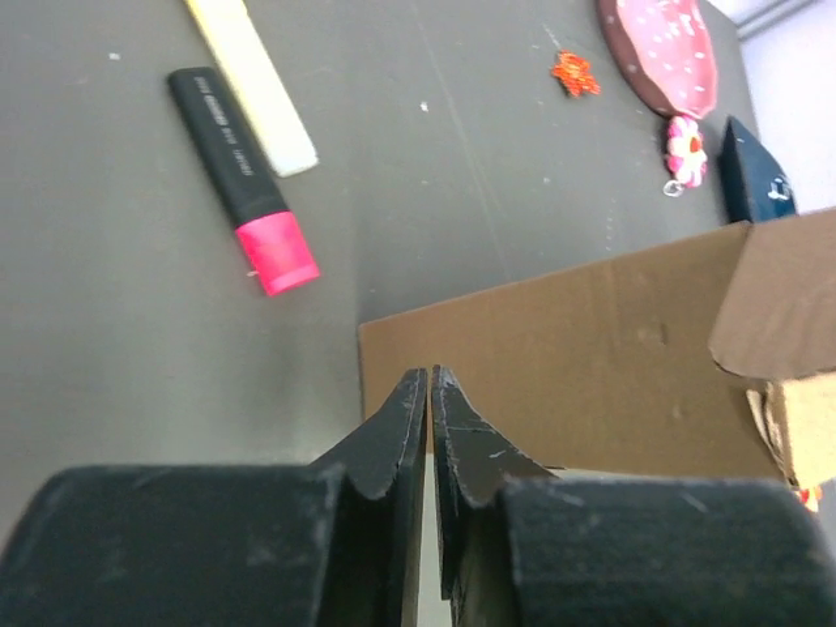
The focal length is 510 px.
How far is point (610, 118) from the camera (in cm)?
45.2
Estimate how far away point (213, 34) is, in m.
0.230
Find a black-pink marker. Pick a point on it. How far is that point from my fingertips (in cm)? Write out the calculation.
Where the fingertips would meet: at (427, 380), depth ≈ 14.9 cm
Black-pink marker: at (268, 231), depth ≈ 22.3 cm
Ahead = object depth - fingertip depth = 22.3 - 14.9 = 7.4 cm
Right of the fingertips ≈ -6.9 cm
Down from the fingertips ≈ -5.6 cm
Total distance = √(ahead² + right² + down²) = √(7.4² + (-6.9)² + (-5.6)²) = 11.6 cm
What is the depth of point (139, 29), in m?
0.221
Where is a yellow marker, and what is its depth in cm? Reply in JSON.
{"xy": [237, 46], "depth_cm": 23.3}
